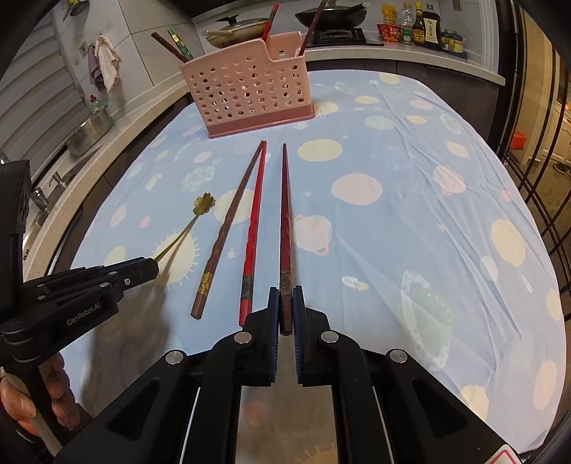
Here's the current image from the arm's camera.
the spot at pixel (115, 156) depth: 41.5 centimeters
the spot at pixel (351, 238) depth: 17.2 centimeters
the spot at pixel (348, 319) depth: 13.7 centimeters
the spot at pixel (299, 349) depth: 7.1 centimeters
the spot at pixel (190, 280) depth: 18.0 centimeters
the spot at pixel (123, 102) depth: 66.5 centimeters
sensor-to-spot at pixel (287, 387) distance: 11.8 centimeters
Distance (the spot at pixel (287, 387), the spot at pixel (348, 319)): 6.0 centimeters
